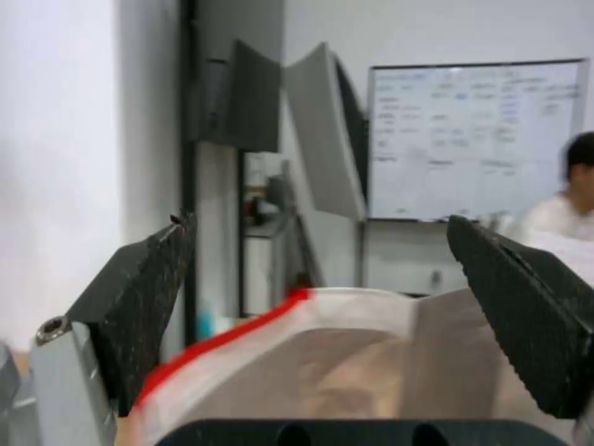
Q1. Measured from the camera, is point [385, 128] farther than point [172, 166]?
A1. yes

Q2. distance camera point [544, 30]
(in meters)
A2. 2.46 m from the camera.

Q3. Point [429, 124] — depth (meters)?
A3. Depth: 2.58 m.

Q4. Checking: how far is point [429, 124] from point [311, 34] (meters)?
A4. 1.20 m

Q5. Point [382, 269] closer than 2 m to the lens?
A5. no

Q6. Any idea how far point [172, 166] is from point [544, 30] (meters)?
A6. ~3.09 m

